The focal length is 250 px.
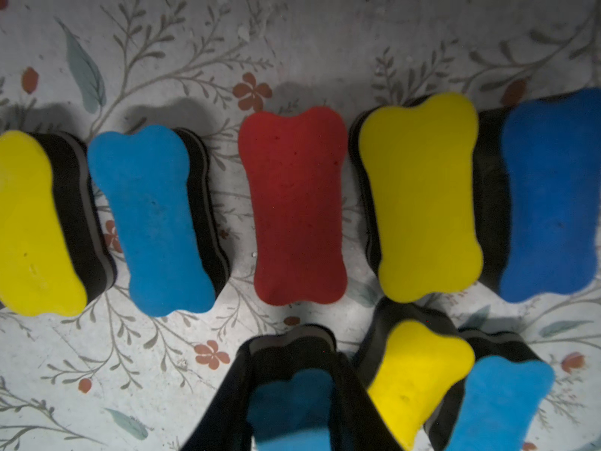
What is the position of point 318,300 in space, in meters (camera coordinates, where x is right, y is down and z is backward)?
(0.007, 0.028, -0.104)

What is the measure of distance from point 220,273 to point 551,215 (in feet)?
0.417

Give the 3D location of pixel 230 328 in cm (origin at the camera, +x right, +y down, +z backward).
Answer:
(-3.7, 5.0, -13.1)

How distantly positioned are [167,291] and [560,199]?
0.492 feet

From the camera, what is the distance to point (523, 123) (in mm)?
84

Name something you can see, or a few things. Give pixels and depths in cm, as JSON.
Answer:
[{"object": "blue eraser", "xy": [290, 394], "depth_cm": 8.0}]

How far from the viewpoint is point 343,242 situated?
0.117 meters

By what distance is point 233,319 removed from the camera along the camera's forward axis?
0.130 metres

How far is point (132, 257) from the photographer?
0.099 metres

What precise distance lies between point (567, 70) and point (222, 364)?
19.6 centimetres

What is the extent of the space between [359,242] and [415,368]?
56 mm

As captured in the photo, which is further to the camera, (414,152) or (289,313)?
(289,313)

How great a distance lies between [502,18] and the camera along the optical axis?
0.305 ft

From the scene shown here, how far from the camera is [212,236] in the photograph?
0.362 ft

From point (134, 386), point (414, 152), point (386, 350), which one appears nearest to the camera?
point (414, 152)

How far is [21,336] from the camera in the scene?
0.443 ft

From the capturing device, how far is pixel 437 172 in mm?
90

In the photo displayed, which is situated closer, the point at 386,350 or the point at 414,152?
the point at 414,152
